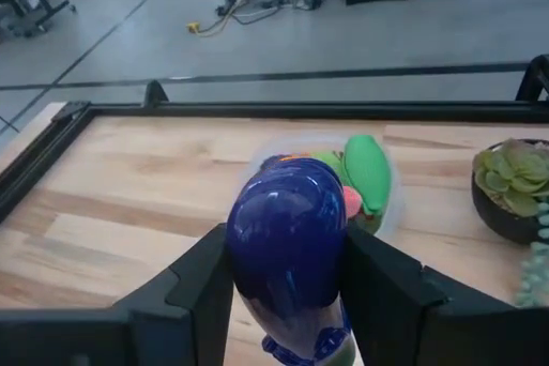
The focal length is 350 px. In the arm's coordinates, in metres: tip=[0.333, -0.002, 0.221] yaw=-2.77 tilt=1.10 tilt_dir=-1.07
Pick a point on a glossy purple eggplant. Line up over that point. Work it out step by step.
Glossy purple eggplant: pixel (289, 252)
Spot straight below the gripper: (284, 234)
Offset right in the image ≈ 0.003 m
Offset up in the image ≈ -0.015 m
Image right, in the arm's axes = (cos(yaw), sin(yaw)) = (cos(-2.77), sin(-2.77)) = (-0.932, -0.363)
Image up, in the arm's axes = (-sin(yaw), cos(yaw)) = (0.363, -0.932)
Move = offset right × image right + offset up × image up = 0.003 × (-0.932, -0.363) + (-0.015) × (0.363, -0.932) = (-0.008, 0.013) m
Target = tip + move = (0.333, -0.002) + (-0.008, 0.013) = (0.325, 0.011) m
Distance to move = √((-0.008)² + 0.013²) = 0.015 m
Lined up before moving (within 0.02 m)? 0.015 < 0.02, so yes
